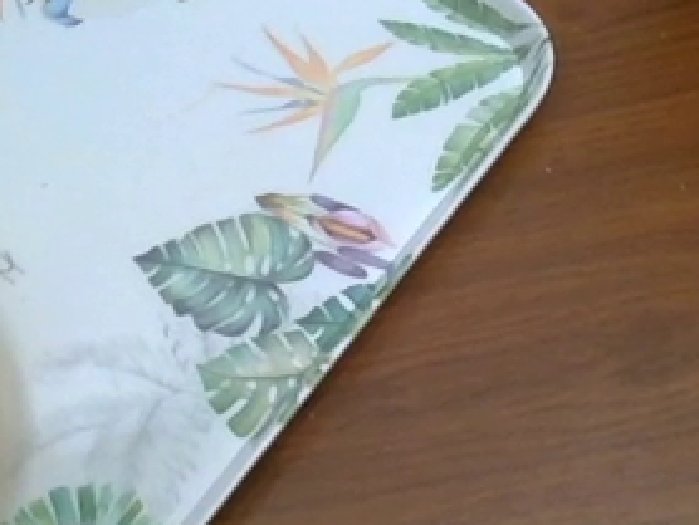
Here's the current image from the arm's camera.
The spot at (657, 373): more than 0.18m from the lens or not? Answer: Yes.
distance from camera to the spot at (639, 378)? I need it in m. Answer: 0.374
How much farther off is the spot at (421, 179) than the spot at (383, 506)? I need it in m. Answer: 0.062
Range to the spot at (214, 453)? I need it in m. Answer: 0.363
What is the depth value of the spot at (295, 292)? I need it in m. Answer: 0.393
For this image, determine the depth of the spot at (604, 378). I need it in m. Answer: 0.375
